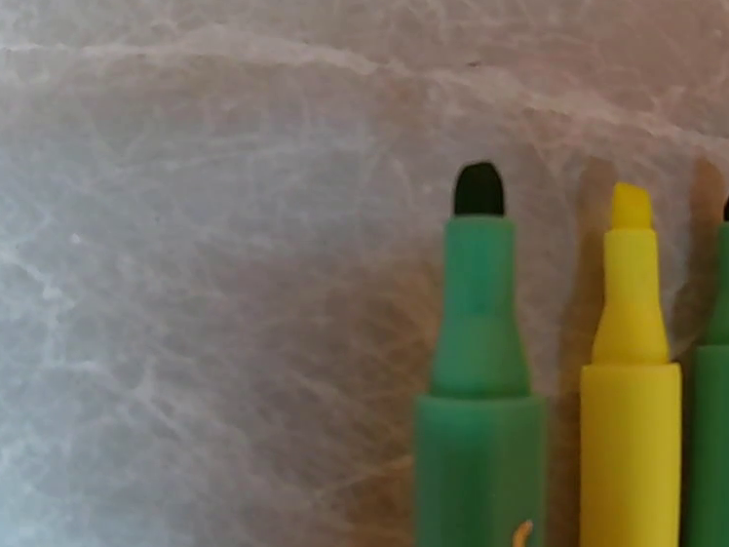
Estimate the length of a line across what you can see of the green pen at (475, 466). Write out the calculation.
Real size ≈ 1.4 cm
Opposite edges: (415, 466), (545, 466)
Size in the image = 545 - 415 = 130 px
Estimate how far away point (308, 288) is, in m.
0.093
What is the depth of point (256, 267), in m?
0.091
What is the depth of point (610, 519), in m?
0.087
